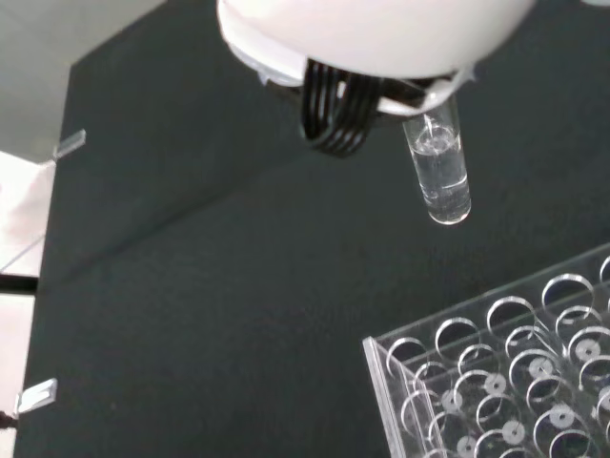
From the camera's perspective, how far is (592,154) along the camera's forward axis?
34.3cm

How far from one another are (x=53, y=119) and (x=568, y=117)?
1.29 m

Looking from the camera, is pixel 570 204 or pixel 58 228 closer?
pixel 570 204

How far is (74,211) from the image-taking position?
0.58m

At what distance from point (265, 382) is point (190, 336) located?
8.0 centimetres

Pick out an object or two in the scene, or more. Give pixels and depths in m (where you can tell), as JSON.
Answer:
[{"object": "rack", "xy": [495, 382], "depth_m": 0.306}, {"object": "test tube", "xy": [437, 170]}]

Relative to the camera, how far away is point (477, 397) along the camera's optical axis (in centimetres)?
30.6

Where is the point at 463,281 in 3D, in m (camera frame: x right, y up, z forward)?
(0.092, -0.031, 0.343)

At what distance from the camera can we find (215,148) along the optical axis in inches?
20.44

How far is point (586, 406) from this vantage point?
28.1 cm

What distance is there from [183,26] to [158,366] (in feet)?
1.31

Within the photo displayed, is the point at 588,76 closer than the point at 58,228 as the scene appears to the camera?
Yes

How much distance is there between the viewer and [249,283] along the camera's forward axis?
1.388 ft

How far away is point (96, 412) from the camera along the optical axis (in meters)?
0.43

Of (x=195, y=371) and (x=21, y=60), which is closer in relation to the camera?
(x=195, y=371)

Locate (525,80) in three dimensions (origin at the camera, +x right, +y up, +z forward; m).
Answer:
(0.145, 0.100, 0.392)

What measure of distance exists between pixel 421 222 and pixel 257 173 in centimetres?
15.8

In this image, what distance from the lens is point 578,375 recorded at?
289 millimetres
